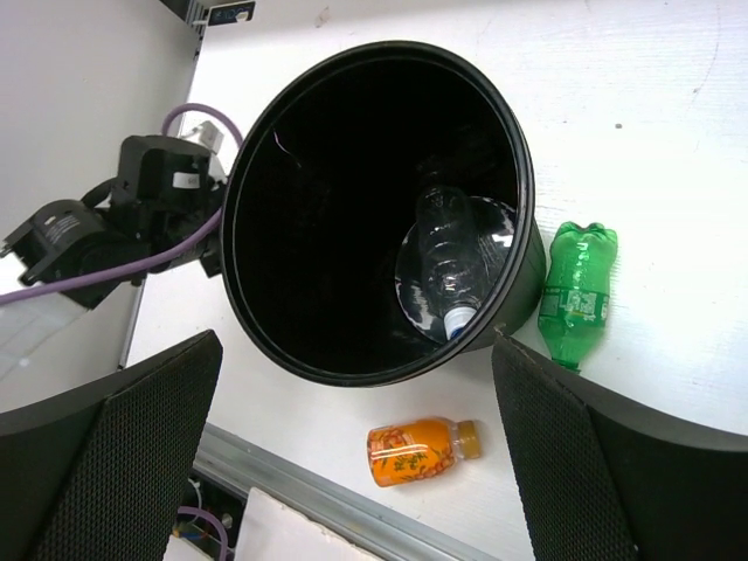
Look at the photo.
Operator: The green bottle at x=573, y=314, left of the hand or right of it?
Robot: right
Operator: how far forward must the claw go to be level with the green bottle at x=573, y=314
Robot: roughly 16.9cm
